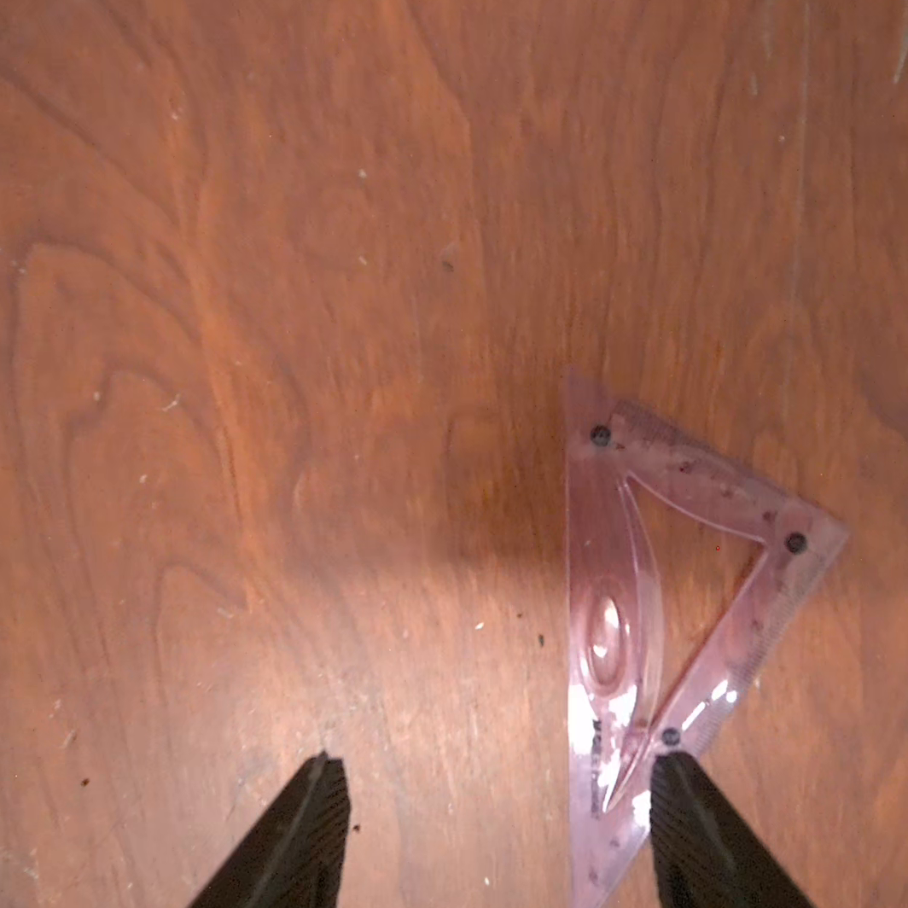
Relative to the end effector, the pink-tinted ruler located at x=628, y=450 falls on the right.
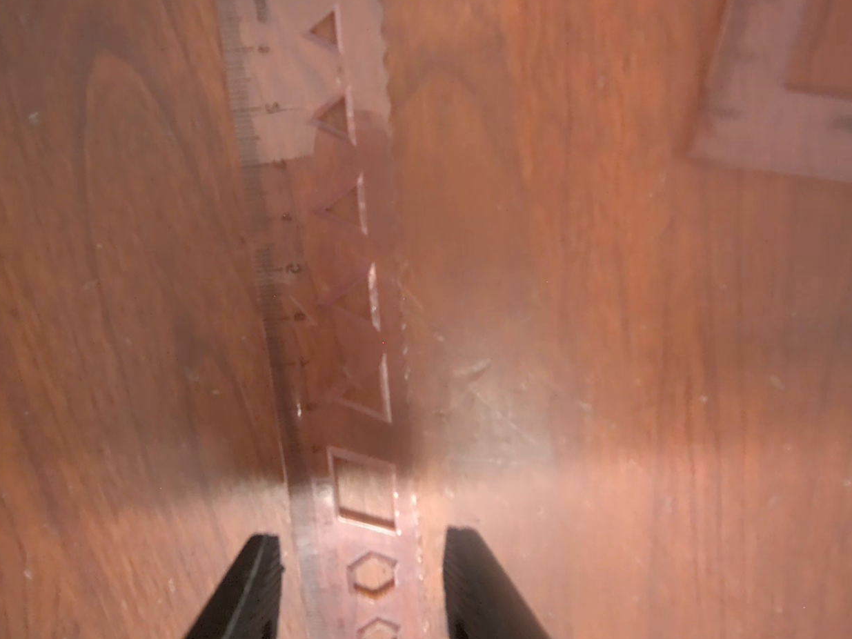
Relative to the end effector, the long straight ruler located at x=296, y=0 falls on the left.
